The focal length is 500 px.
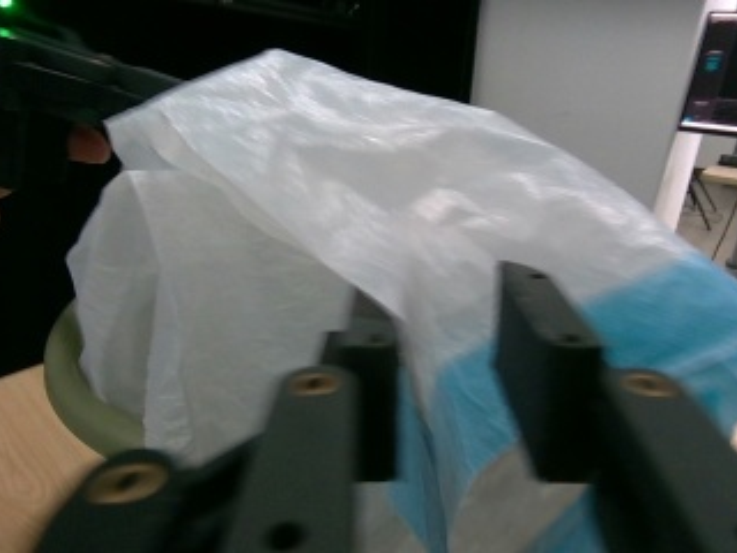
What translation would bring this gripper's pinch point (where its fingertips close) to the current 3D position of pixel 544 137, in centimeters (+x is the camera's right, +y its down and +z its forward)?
(62.3, -51.2, 165.7)

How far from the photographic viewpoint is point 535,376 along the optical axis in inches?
3.02

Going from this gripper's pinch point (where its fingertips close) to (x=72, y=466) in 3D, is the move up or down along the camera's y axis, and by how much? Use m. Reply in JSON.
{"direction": "down", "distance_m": 0.139}

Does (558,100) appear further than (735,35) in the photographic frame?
Yes

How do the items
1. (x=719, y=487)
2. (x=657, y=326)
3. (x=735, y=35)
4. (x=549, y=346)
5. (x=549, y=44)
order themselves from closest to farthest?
1. (x=719, y=487)
2. (x=549, y=346)
3. (x=657, y=326)
4. (x=735, y=35)
5. (x=549, y=44)

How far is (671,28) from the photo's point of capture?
145.9cm

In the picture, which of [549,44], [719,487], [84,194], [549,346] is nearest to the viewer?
[719,487]

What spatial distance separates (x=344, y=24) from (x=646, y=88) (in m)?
0.978

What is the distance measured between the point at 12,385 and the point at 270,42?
111.1cm

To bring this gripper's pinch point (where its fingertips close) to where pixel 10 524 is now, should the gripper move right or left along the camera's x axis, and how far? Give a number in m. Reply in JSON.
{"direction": "left", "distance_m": 0.254}

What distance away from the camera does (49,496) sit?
0.371 m

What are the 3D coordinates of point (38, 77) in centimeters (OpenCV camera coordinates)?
(-10.7, -6.5, 17.0)

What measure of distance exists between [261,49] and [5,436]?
1.152 metres

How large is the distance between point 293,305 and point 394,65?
1646 millimetres

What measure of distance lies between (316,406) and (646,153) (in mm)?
1856

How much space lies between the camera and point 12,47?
16.6cm

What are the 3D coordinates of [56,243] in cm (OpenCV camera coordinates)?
(-69.7, -7.5, 117.4)

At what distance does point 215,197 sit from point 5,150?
0.325 ft

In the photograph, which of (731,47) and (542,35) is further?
(542,35)

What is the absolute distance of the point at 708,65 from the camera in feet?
4.796

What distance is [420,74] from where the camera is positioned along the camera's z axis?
1.653 meters

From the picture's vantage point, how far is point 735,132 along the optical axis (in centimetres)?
147.4

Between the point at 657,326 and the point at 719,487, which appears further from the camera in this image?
the point at 657,326

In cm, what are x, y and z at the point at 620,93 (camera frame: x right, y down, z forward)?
(83.6, -60.8, 159.2)

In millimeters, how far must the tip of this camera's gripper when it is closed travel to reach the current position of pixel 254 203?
56

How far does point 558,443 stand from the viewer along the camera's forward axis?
7.4 centimetres

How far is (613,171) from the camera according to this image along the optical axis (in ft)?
5.506
